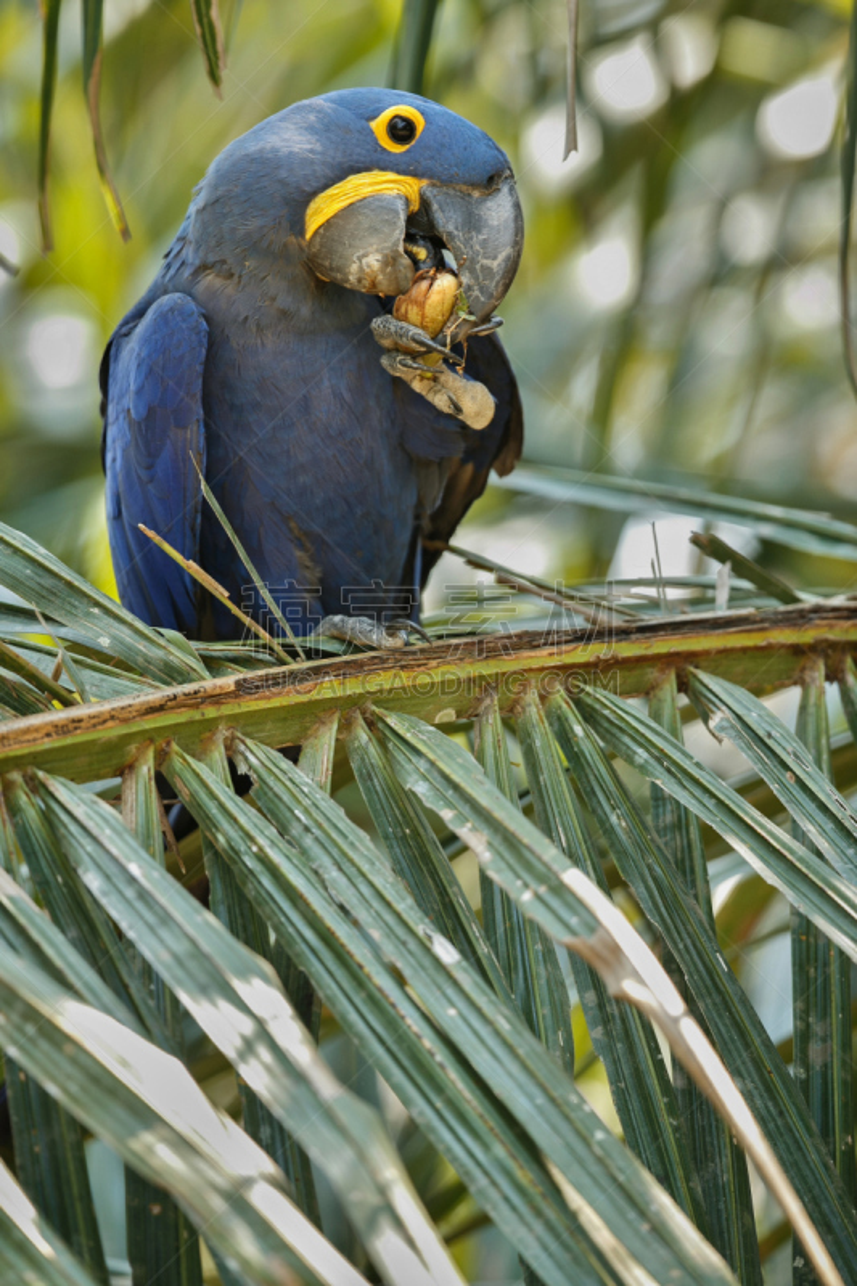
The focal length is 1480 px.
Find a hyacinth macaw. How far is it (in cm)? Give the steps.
Position in the image: (314, 368)
Edge pixels: (217, 634), (410, 98)
Apparent size = sqrt((410 - 217)**2 + (634 - 98)**2) = 570 px
Real size ~ 34.0 cm
Depth = focal length * real size / apparent size = 1480 * 34.0 / 570 = 88.3 cm
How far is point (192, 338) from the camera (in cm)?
85.8
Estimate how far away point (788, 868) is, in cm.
53.0
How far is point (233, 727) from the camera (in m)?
0.568
